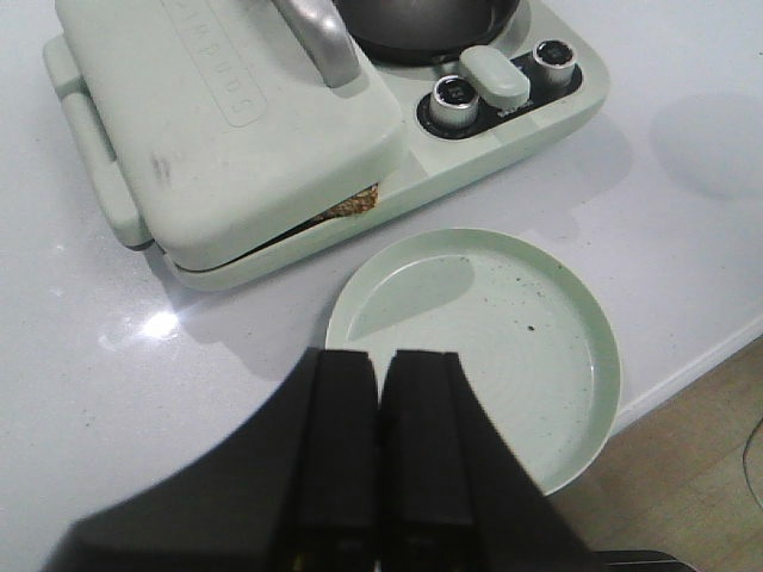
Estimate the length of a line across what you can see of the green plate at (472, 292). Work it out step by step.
Real size ≈ 18.0 cm
Edges: (373, 257), (613, 417)
Size in the image = √((613 - 373)² + (417 - 257)²) = 288 px
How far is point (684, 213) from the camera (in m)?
0.447
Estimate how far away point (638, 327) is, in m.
0.399
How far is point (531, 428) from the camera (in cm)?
35.9
